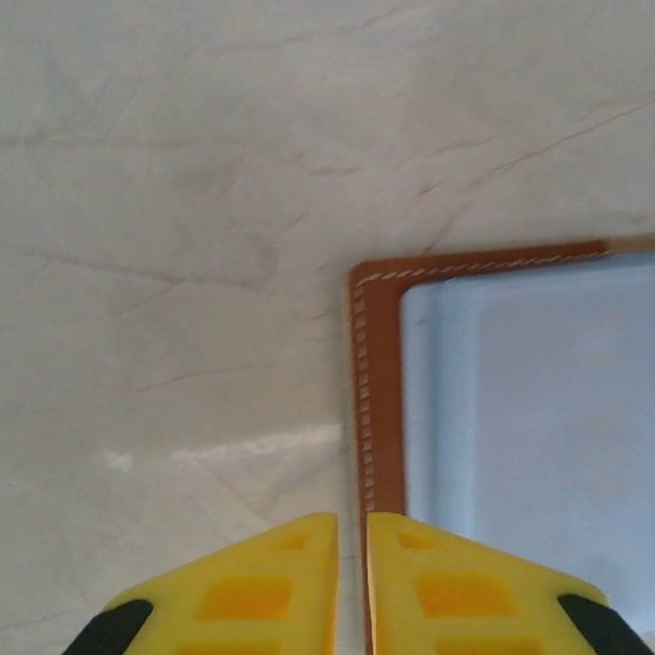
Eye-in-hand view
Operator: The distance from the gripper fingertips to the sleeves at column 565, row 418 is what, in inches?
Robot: That's about 2.2 inches.
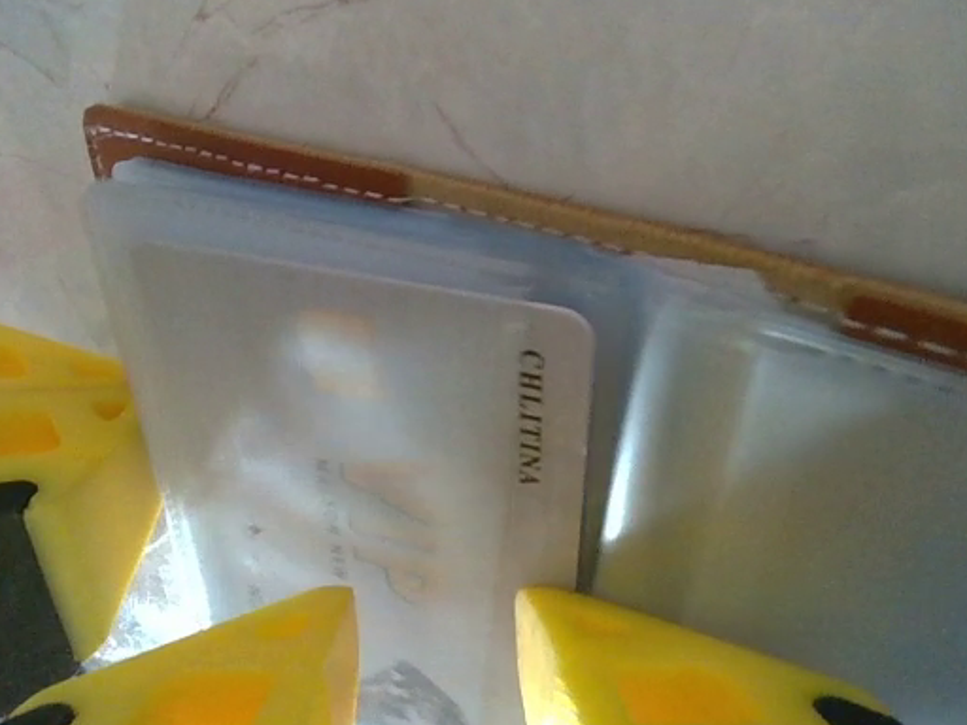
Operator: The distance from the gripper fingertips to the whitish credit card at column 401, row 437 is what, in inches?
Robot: That's about 1.0 inches.
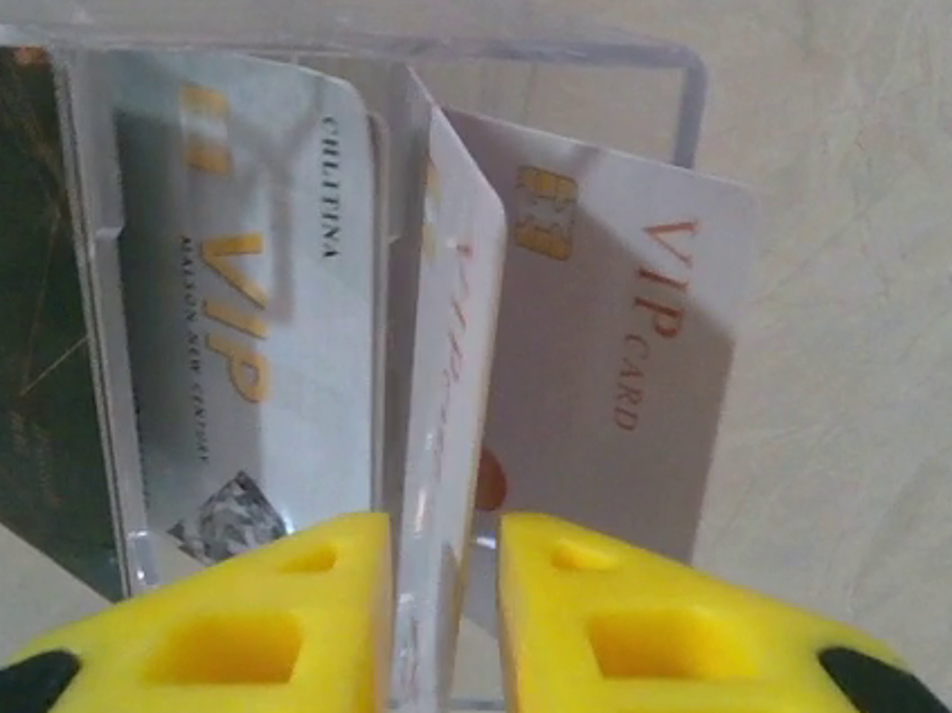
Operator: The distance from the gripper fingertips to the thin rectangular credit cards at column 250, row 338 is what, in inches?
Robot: That's about 1.8 inches.
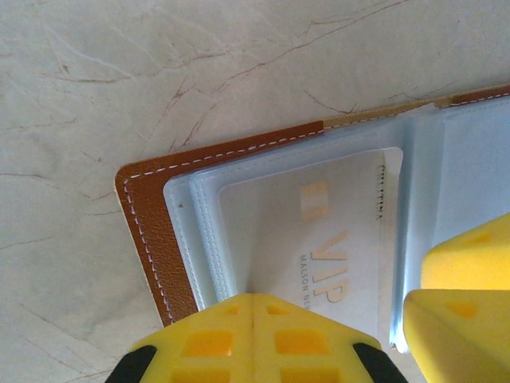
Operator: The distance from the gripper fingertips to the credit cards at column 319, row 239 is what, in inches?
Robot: That's about 1.1 inches.
